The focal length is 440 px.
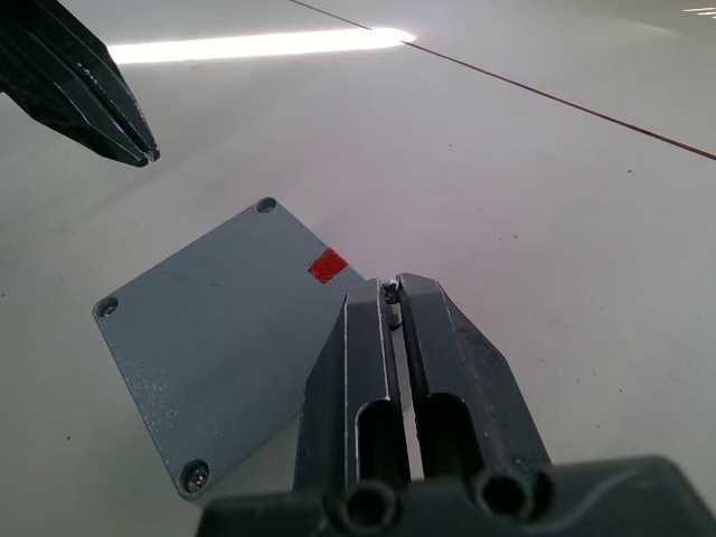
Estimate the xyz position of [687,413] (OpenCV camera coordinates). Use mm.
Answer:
(114, 50, 151)

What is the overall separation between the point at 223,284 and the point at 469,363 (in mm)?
87

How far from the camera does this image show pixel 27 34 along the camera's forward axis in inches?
5.55

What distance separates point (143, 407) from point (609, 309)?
0.170m

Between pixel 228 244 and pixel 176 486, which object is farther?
pixel 228 244

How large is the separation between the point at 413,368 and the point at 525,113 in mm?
233

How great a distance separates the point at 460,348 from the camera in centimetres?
7.0

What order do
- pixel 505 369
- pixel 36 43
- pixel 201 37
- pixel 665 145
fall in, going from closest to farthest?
pixel 505 369, pixel 36 43, pixel 665 145, pixel 201 37

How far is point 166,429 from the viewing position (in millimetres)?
107

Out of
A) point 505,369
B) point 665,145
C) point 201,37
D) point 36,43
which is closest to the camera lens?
point 505,369

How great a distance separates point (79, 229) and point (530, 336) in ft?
0.816

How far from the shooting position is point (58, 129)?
154mm

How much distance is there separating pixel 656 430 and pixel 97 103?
219 millimetres

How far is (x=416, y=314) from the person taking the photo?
78mm

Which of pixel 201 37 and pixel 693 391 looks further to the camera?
pixel 201 37

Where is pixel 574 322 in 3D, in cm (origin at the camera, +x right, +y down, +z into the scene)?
(8.6, 2.1, 17.4)

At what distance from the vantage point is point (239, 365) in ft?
0.381

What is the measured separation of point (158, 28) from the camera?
41.0cm

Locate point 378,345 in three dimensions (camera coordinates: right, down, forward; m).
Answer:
(0.003, 0.013, 0.073)

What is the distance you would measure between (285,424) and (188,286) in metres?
0.054

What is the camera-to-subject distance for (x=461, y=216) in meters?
0.213

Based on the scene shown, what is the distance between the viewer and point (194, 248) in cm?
14.2

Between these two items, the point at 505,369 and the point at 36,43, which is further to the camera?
the point at 36,43
